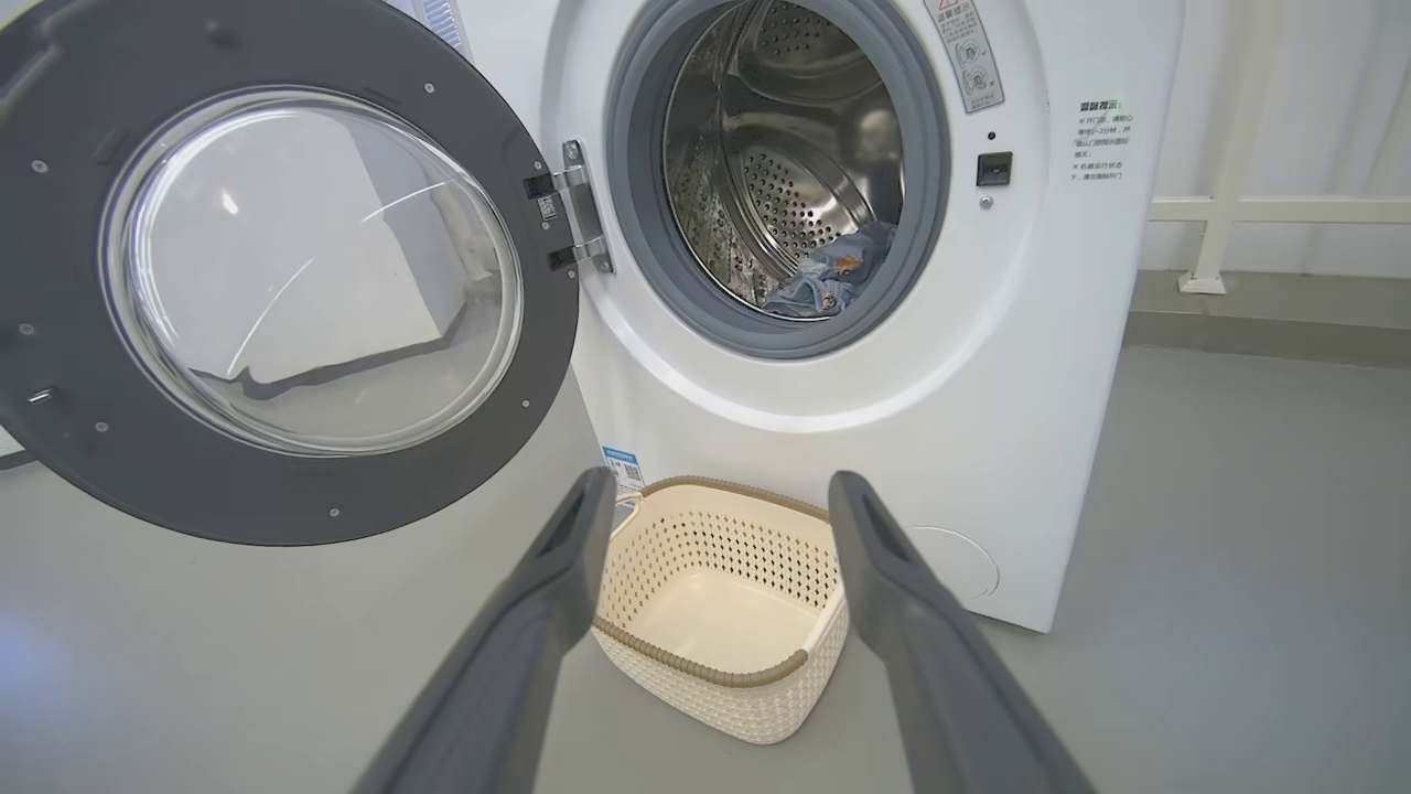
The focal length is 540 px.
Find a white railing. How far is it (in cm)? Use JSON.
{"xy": [1246, 210], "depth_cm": 76.8}
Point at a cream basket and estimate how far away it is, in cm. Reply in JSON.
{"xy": [717, 597], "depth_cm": 62.3}
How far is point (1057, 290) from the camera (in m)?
0.345
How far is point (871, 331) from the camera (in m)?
0.454
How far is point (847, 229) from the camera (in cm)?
70.5
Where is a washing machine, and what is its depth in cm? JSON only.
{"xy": [1025, 364], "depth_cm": 37.8}
